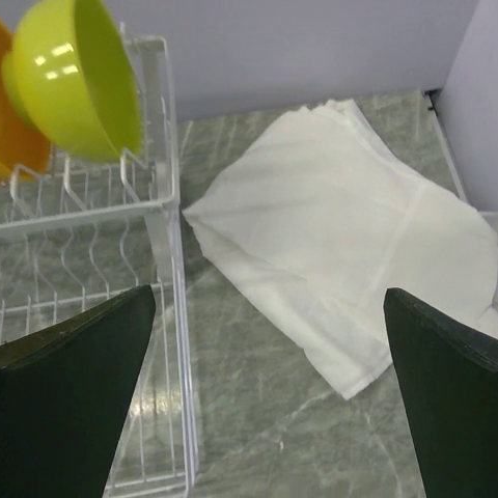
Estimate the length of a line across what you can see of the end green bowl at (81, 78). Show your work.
Actual size ~ 8.6 cm
Edge pixels: (11, 98), (130, 68)
Apparent size = sqrt((130 - 11)**2 + (98 - 68)**2) = 123 px
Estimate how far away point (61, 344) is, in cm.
9.2
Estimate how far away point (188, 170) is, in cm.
53.7
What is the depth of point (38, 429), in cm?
8.2
